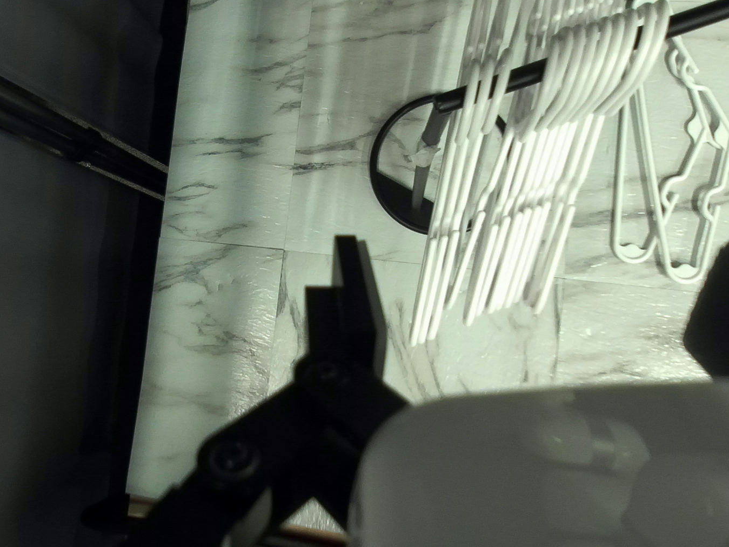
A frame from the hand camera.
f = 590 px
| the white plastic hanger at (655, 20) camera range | 301mm |
